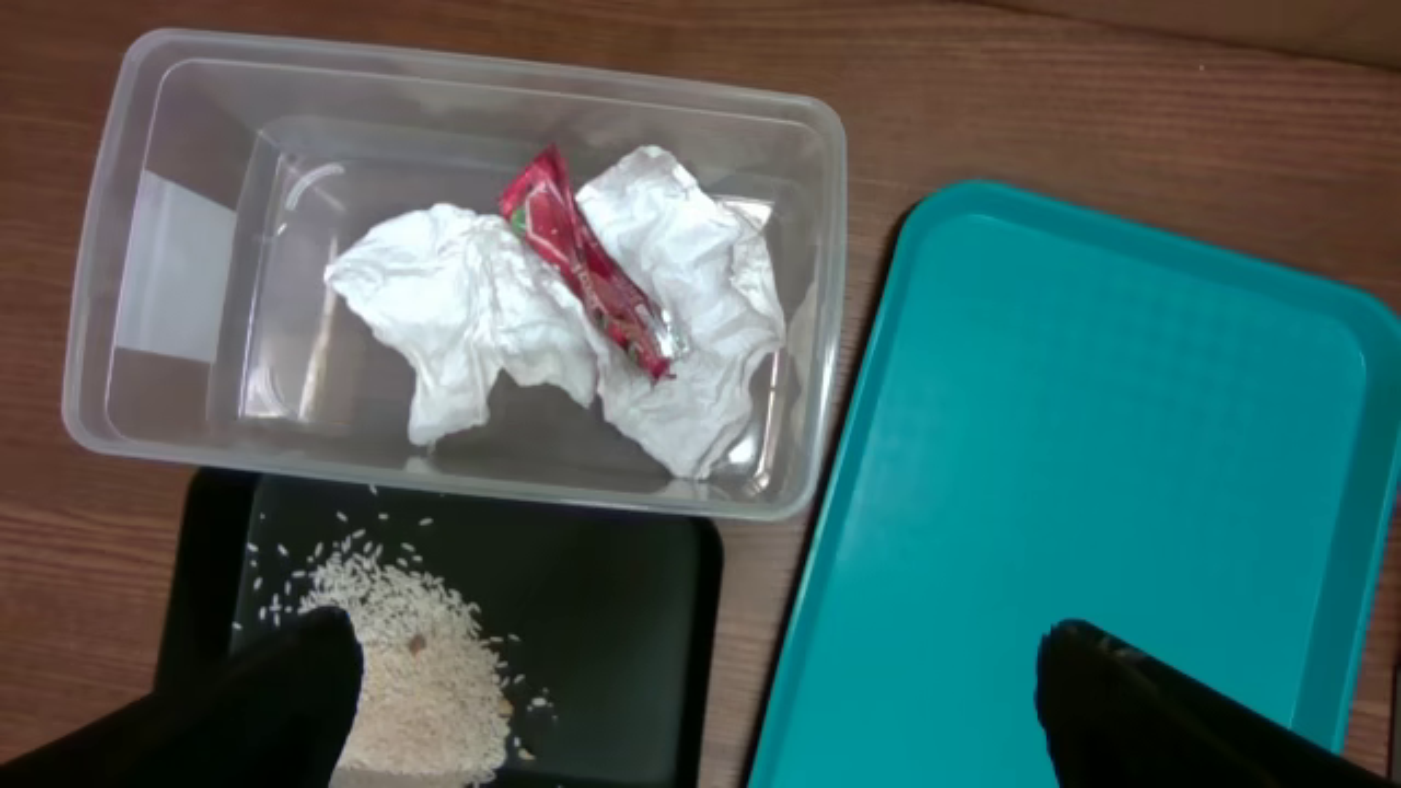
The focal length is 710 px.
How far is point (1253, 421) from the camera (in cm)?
40.8
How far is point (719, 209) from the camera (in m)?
0.384
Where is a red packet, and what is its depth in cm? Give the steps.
Pixel: (541, 215)
Edges: (523, 171), (658, 376)
Size in the image = √((658 - 523)² + (376 - 171)²) = 245 px
Real size ≈ 12.7 cm
Depth = focal length × real size / size in the image = 710 × 12.7 / 245 = 36.8 cm
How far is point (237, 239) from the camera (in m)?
0.375
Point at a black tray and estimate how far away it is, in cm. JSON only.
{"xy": [592, 581], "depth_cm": 39.2}
